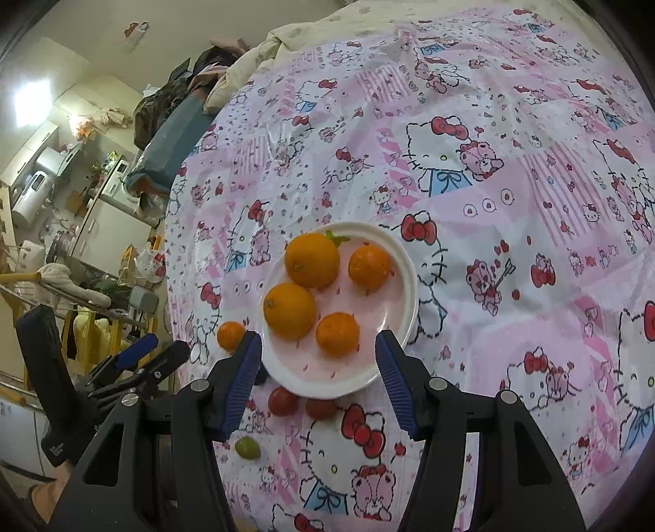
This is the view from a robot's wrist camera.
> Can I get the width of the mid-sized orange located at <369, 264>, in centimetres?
roughly 4.2 centimetres
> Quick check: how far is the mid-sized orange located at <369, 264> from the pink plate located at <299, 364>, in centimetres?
I get 13.5 centimetres.
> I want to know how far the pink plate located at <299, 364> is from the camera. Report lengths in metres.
It's about 0.270 metres away.
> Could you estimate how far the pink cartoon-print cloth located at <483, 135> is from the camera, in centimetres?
About 22.3 centimetres from the camera.
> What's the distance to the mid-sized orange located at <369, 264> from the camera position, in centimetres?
24.1 centimetres from the camera.
